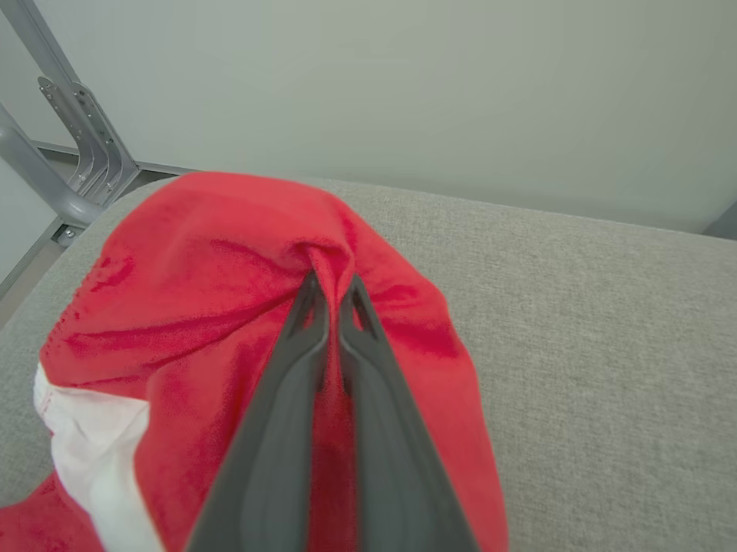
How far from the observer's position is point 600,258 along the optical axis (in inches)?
7.48

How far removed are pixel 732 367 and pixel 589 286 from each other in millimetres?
59

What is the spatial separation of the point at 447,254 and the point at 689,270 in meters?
0.111

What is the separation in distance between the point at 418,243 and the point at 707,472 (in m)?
0.136

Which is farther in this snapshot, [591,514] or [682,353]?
[682,353]

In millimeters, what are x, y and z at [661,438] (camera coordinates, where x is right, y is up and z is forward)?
(104, -58, 143)

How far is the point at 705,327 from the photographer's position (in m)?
0.170

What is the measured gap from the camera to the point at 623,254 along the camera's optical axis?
0.632 feet

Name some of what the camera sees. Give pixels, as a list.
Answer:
- red garment (190, 313)

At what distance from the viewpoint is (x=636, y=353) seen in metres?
0.162

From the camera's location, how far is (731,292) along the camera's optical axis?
0.181 metres

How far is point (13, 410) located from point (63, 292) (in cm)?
6.5

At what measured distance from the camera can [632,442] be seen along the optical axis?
0.142 metres

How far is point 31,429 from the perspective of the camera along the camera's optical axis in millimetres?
139

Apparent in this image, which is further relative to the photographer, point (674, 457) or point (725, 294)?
point (725, 294)

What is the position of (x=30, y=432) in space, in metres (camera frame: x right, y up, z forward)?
(-0.141, -0.067, 0.138)

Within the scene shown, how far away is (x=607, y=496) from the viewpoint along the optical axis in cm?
13.3

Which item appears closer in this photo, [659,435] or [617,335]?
[659,435]
